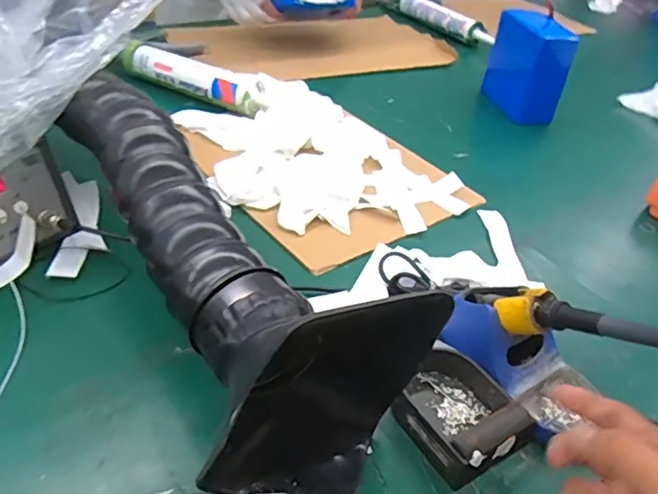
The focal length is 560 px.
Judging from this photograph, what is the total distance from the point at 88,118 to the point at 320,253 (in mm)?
248

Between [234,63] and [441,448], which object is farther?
[234,63]

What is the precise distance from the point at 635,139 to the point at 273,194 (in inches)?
25.67

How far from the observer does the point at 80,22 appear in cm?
57.0

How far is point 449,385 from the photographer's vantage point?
45.8cm

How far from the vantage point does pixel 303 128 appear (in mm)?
758

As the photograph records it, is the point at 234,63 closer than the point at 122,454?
No

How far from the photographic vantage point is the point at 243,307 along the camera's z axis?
35.8 cm

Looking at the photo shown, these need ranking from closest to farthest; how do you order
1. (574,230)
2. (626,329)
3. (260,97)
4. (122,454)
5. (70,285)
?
(626,329) < (122,454) < (70,285) < (574,230) < (260,97)

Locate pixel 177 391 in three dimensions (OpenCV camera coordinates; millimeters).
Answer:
(-120, 115, 456)

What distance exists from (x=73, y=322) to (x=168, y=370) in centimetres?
9.3

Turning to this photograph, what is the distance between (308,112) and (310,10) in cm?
26.7

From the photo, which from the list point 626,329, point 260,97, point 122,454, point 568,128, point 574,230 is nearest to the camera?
point 626,329

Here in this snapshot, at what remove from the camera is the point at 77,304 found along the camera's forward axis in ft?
1.66

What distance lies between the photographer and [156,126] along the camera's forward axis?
495 millimetres

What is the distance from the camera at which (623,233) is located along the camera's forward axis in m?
0.67

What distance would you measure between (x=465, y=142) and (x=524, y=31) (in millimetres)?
200

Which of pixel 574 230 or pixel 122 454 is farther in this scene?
pixel 574 230

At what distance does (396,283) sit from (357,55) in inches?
26.09

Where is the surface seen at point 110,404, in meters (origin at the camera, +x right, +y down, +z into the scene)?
(-0.164, 0.119, 0.433)

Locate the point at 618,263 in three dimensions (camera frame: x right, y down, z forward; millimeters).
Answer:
(332, 19, 613)

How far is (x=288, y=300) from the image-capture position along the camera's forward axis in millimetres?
371

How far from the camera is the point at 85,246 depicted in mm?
558
